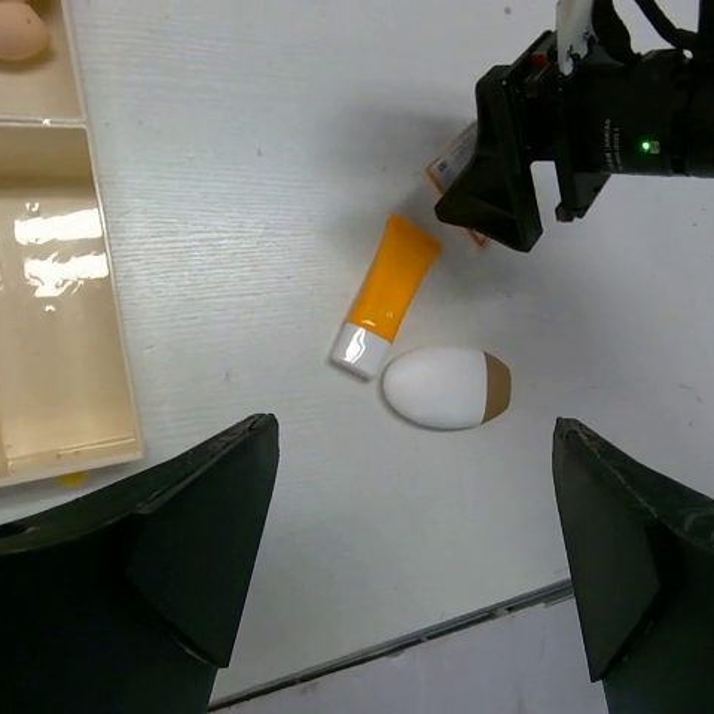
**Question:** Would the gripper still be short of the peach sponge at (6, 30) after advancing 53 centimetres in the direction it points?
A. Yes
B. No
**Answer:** B

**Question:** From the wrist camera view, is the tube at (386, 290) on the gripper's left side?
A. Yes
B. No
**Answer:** A

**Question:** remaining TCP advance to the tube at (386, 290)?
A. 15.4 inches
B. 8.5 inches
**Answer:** B

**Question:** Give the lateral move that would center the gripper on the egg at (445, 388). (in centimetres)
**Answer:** 1.3 centimetres to the right

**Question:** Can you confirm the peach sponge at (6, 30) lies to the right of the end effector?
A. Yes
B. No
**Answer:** B

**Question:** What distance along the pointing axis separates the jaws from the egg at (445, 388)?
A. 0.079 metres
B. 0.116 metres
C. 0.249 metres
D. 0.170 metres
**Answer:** D

